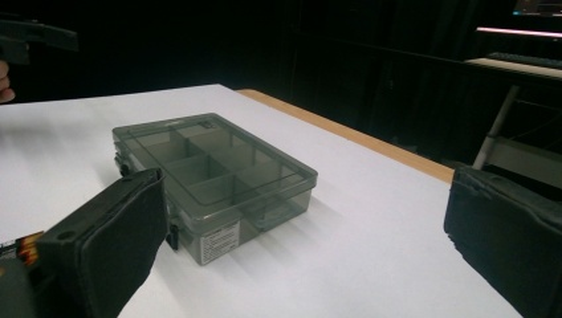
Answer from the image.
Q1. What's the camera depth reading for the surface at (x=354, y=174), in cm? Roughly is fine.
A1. 38cm.

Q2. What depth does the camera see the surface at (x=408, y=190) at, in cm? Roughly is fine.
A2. 36cm.

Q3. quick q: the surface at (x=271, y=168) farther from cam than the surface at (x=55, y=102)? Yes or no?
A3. No.

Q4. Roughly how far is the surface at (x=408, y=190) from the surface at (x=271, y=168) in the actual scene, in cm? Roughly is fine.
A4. 19cm.

